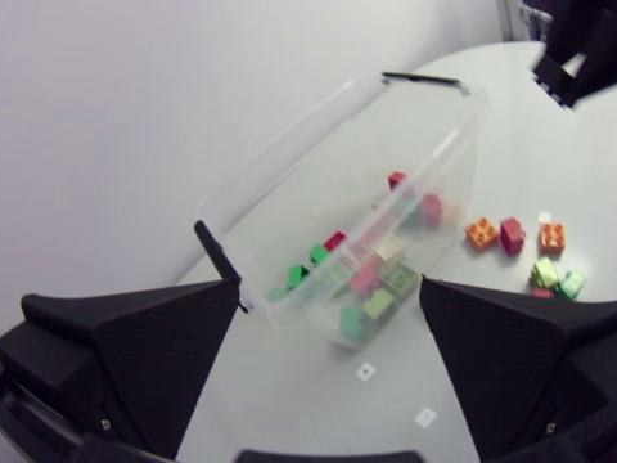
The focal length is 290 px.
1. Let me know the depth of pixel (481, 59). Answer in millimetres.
approximately 585mm
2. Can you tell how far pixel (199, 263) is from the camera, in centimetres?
approximately 53.2cm
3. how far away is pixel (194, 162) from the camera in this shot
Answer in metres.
approximately 0.480m
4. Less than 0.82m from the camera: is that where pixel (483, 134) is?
yes
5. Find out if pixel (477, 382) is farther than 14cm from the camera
no
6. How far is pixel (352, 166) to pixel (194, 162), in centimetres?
approximately 28.3cm
